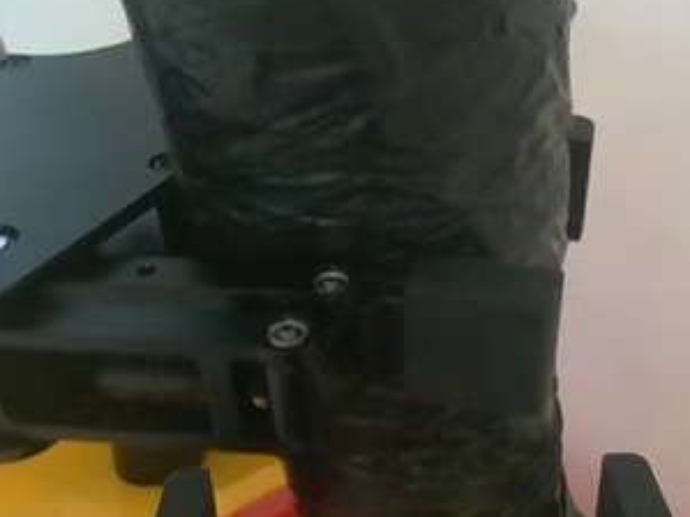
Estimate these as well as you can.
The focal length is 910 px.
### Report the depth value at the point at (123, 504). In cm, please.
Around 40.7 cm.

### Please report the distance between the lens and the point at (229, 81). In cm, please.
9.4 cm from the camera.

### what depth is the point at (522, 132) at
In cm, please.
10.5 cm, roughly.

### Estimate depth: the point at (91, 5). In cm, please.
Approximately 54.0 cm.

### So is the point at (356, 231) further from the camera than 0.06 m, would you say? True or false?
true

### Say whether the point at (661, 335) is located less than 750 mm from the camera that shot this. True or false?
true

